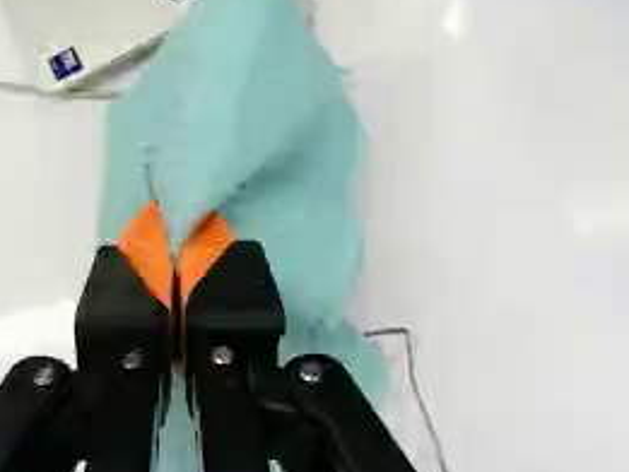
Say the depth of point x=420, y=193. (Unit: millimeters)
315mm
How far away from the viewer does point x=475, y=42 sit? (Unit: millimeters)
335mm
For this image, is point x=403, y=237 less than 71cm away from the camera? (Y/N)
Y
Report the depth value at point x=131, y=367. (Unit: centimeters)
12.5cm
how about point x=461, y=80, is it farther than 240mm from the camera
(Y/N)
Y
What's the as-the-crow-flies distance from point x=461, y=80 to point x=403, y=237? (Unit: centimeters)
9.4cm
